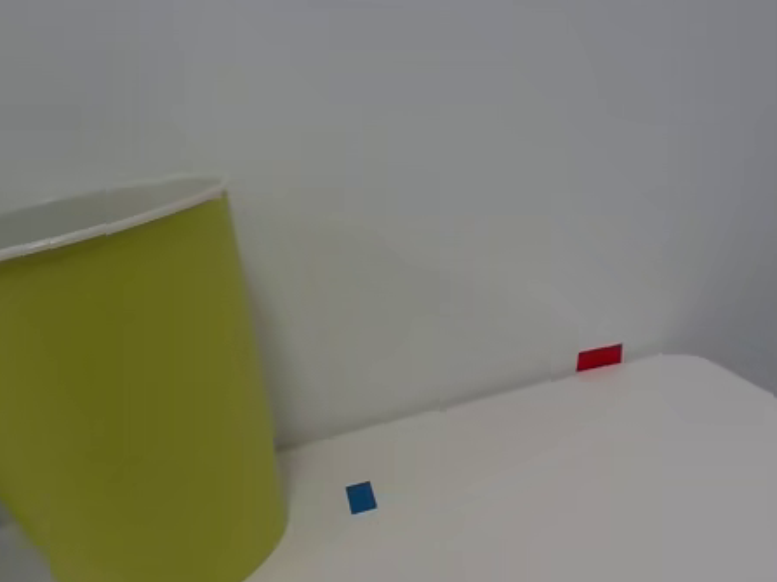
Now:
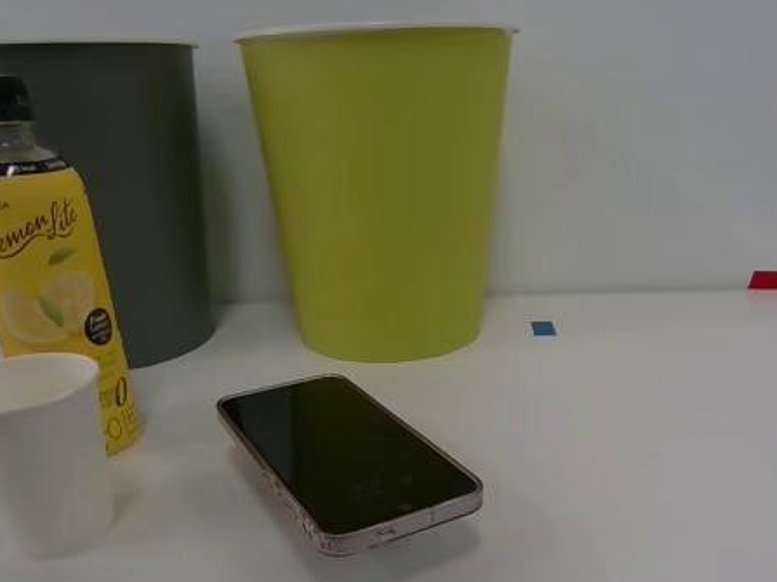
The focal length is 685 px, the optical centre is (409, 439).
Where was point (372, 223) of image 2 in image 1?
[97, 470]
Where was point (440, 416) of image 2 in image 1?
out of view
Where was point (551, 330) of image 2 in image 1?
[370, 499]
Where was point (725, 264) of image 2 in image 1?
[545, 352]
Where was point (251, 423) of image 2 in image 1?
out of view
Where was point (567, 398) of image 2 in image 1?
out of view
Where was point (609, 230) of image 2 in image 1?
[411, 345]
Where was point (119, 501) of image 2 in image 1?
out of view
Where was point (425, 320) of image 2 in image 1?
[206, 552]
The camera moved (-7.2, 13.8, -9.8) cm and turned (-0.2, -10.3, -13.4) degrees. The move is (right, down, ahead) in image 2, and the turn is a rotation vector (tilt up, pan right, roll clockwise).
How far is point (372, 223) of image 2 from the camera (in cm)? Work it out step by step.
In image 1: (97, 470)
Lens distortion: small
Corrected for the turn = (97, 470) rotated by (0.2, 10.3, 13.4) degrees = (236, 411)
Parallax in y = 411 − 223 = 188 px
Pixels from centre = 411 − 439 = -28 px
Depth = (focal length × move down − pixels from centre × move ahead) ÷ parallax = (685 × 13.8 − (-28) × (-9.8)) ÷ 188 = (9453 − 274.4) ÷ 188 = 9178.6 ÷ 188 = 48.8 cm
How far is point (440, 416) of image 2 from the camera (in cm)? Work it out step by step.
In image 1: out of view, so can't triangulate
Estimated depth ≈ 45.3 cm
